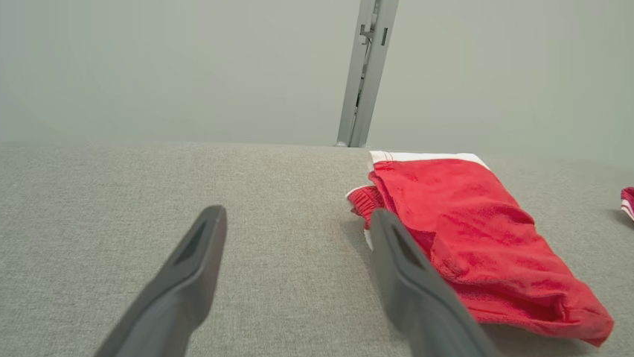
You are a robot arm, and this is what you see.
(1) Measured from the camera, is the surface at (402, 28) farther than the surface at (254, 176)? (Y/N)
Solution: Y.
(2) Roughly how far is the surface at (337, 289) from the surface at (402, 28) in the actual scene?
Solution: Roughly 683 mm.
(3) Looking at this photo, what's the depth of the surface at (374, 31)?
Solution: Roughly 793 mm.
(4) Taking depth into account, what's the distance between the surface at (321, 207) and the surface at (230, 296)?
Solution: Roughly 140 mm.
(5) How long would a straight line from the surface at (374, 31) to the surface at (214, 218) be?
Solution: Roughly 780 mm.
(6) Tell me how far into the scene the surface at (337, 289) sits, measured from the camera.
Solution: Roughly 267 mm.
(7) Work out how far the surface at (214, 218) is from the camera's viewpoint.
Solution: Roughly 97 mm.
